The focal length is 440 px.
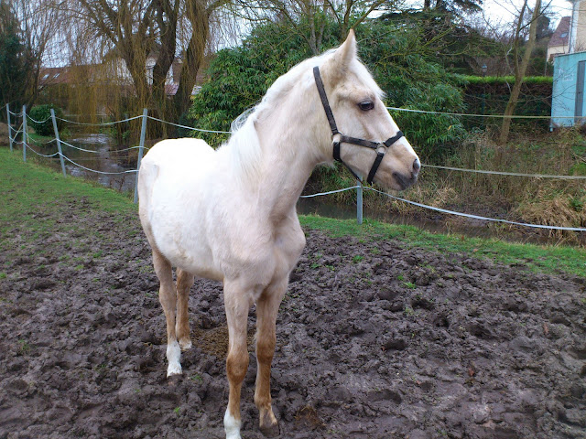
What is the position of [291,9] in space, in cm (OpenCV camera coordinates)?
(-3, -457, 963)

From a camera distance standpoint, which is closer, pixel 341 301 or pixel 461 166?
pixel 341 301

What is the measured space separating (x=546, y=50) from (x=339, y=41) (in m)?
14.2

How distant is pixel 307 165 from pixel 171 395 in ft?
5.11

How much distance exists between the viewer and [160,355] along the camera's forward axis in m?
3.03

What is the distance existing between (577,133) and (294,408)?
8698mm

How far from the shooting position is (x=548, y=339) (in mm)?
2998

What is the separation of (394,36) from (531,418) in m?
9.14

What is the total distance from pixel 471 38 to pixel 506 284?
1187 centimetres

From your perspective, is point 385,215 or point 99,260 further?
point 385,215

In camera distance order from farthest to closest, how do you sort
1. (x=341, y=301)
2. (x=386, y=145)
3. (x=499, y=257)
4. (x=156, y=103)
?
(x=156, y=103)
(x=499, y=257)
(x=341, y=301)
(x=386, y=145)

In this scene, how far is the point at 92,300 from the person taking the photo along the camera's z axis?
374 centimetres

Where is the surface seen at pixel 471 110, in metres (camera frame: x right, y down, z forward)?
(5.68, -3.49, 14.13)

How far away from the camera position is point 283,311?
11.7 feet

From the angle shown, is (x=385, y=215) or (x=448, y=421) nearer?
(x=448, y=421)

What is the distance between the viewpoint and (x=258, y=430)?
235 centimetres

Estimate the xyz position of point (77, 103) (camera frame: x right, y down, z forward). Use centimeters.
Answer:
(-640, -344, 1315)

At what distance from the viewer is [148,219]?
2982 mm

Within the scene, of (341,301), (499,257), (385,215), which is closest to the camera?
(341,301)

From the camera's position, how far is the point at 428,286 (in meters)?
3.87

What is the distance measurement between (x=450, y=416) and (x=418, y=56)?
9.15 m

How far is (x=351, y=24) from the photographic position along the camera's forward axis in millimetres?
9633

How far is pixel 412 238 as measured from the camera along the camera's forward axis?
5406 millimetres
